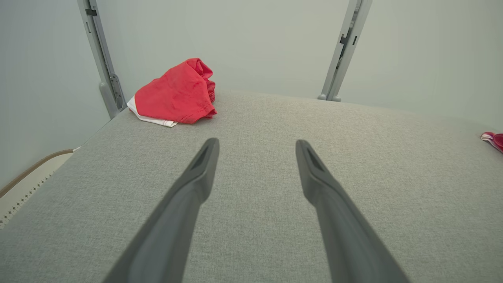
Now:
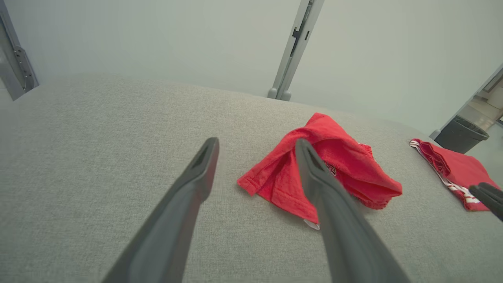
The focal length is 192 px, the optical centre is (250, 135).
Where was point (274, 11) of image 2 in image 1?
[321, 22]
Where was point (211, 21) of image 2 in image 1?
[263, 38]
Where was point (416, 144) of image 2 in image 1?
[489, 138]
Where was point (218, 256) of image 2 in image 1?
[301, 217]
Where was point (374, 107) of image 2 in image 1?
[435, 107]
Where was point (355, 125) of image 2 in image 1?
[417, 121]
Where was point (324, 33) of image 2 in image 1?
[373, 36]
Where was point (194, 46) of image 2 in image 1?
[248, 62]
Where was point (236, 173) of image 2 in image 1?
hidden
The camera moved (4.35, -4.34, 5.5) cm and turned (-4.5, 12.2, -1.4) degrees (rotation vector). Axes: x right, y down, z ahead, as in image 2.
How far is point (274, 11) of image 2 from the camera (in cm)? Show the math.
Same point in image 1: (321, 22)
Lens distortion: small
Corrected for the turn = (321, 22) rotated by (4.5, -12.2, 1.4) degrees = (282, 9)
Parallax in x = 282 - 274 = 8 px, too small to triangulate
Depth by eye ≈ 69.0 cm
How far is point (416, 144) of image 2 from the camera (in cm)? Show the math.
Same point in image 1: (489, 138)
Lens distortion: too large to triangulate
Depth by eye ≈ 49.2 cm
